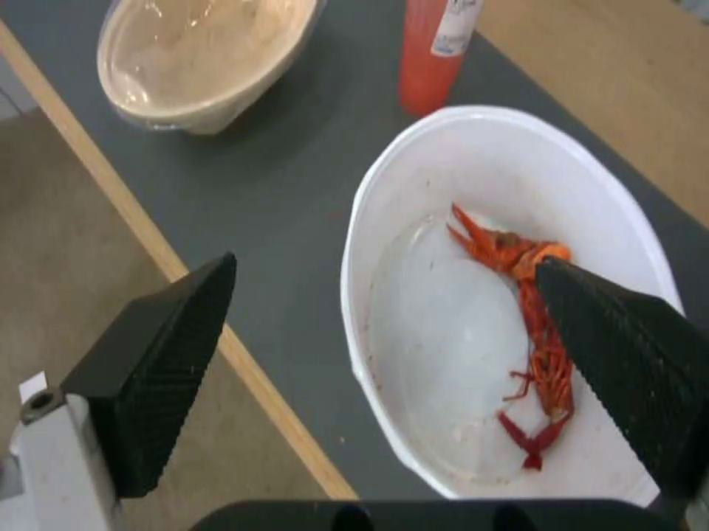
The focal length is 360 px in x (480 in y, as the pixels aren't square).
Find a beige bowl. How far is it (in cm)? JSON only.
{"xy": [199, 59], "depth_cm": 36.2}
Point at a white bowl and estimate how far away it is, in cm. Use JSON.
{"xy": [517, 147], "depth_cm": 29.9}
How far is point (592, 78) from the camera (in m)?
0.447
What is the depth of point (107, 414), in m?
0.067
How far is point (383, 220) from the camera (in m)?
0.304
